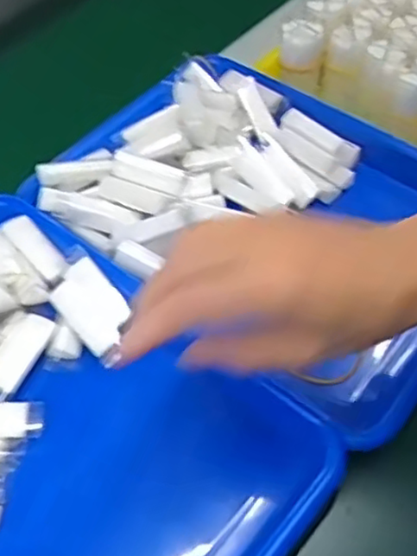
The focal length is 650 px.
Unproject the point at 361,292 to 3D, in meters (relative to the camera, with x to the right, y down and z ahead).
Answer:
(0.071, 0.007, 0.301)

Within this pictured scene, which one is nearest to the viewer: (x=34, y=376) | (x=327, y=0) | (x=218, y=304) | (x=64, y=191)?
(x=218, y=304)

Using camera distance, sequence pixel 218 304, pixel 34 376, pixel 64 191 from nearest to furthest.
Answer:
1. pixel 218 304
2. pixel 34 376
3. pixel 64 191

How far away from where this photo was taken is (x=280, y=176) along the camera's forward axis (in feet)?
1.665

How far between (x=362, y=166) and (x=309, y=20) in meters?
0.137

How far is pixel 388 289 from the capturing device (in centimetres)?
30.4

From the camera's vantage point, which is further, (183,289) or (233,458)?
(233,458)

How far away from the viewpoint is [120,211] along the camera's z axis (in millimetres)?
496

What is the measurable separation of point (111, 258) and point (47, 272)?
0.150 feet

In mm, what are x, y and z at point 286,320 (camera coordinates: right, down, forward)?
(36, 19, 300)

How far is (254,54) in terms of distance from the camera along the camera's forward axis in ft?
2.213

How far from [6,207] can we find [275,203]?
0.202m

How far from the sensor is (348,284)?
0.304 metres

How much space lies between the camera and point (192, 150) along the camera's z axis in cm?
51.6

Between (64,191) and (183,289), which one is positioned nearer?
(183,289)

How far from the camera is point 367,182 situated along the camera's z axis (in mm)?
525

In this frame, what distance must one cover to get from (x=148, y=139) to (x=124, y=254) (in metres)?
0.113

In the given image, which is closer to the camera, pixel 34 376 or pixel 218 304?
pixel 218 304

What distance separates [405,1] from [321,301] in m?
0.390

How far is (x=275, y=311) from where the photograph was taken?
29.8 cm

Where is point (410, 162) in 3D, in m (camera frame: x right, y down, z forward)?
(0.162, -0.092, 0.522)

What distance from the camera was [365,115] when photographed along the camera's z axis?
557mm

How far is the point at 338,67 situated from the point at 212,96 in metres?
0.110
